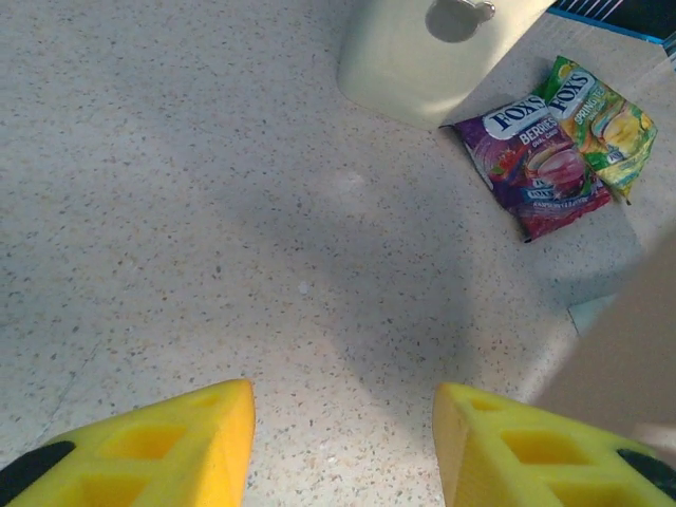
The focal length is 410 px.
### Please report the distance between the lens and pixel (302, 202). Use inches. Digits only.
13.4

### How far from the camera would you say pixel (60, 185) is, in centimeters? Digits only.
28.3

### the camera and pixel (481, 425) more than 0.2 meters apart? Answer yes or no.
no

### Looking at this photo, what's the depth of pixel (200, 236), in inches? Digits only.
11.9

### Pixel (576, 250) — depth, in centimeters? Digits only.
42.4

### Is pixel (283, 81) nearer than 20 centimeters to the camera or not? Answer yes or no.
no

